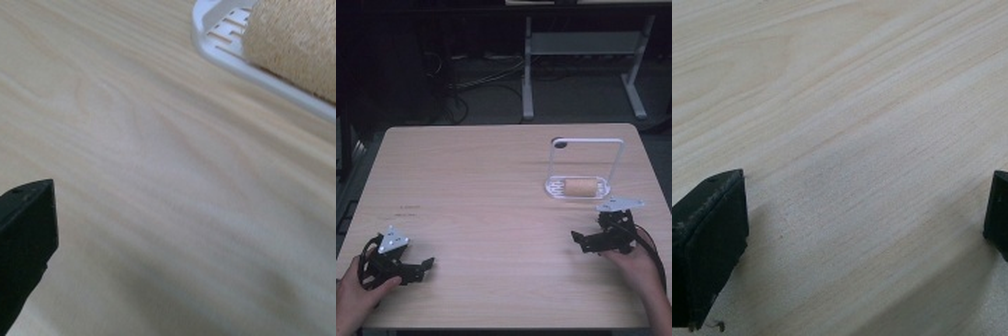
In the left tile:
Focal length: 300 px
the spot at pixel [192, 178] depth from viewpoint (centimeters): 14.4
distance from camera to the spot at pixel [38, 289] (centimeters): 12.1
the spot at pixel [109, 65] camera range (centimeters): 18.3
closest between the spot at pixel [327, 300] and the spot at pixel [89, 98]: spot at pixel [327, 300]
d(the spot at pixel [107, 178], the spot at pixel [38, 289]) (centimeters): 5.5
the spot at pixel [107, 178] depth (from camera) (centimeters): 14.5
